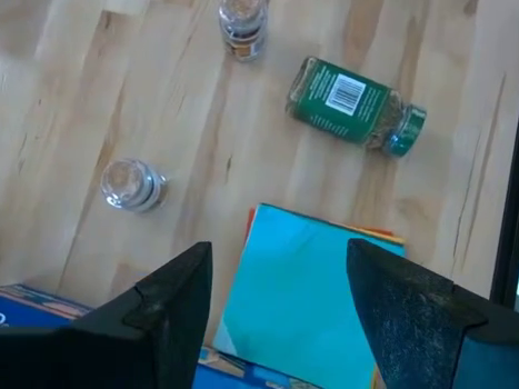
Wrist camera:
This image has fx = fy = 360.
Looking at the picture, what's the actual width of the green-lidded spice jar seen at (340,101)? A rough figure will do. roughly 2 in
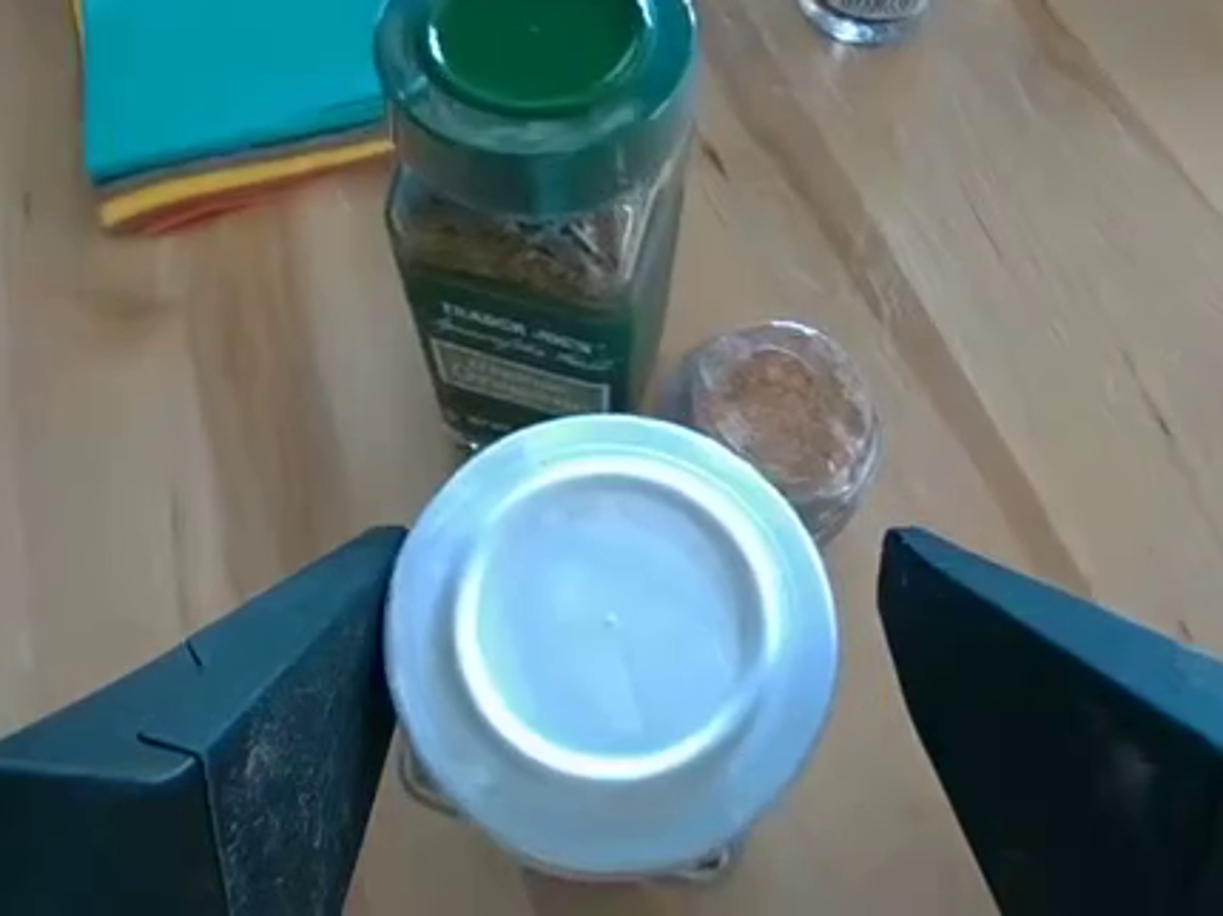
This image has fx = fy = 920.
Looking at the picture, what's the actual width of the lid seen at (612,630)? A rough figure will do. roughly 2 in
